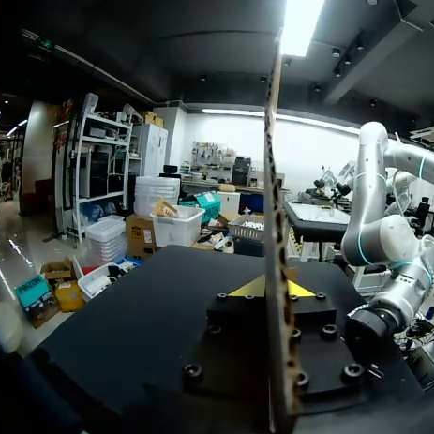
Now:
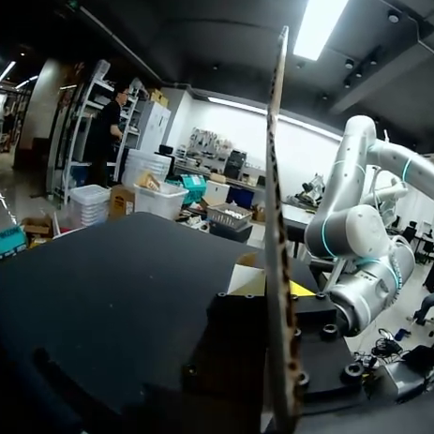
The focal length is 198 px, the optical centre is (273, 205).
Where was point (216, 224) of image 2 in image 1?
[239, 239]
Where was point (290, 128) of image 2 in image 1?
[289, 126]
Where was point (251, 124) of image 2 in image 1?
[250, 128]
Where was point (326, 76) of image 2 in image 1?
[316, 69]
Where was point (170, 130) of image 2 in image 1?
[170, 149]
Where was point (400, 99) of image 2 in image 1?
[392, 79]
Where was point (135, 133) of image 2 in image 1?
[136, 158]
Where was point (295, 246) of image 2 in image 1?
[319, 247]
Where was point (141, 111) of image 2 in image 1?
[138, 135]
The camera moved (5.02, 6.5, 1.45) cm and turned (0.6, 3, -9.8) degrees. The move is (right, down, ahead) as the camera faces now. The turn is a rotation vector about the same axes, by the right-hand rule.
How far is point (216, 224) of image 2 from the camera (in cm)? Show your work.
Same point in image 1: (239, 239)
Lens distortion: small
Corrected for the turn = (239, 239) rotated by (-0.6, -3, 9.8) degrees = (223, 234)
Parallax in y = 234 - 224 = 10 px
Pixels from centre = 234 - 205 = 29 px
Depth = (focal length · move down - pixels from centre · move ahead) / parallax = (198 · 6.5 - 29 · 1.45) / 10 = (1287 - 42.05) / 10 = 1244.95 / 10 = 124.5 cm
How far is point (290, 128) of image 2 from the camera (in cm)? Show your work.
Same point in image 1: (289, 126)
Lens distortion: too large to triangulate
Depth ≈ 492.5 cm
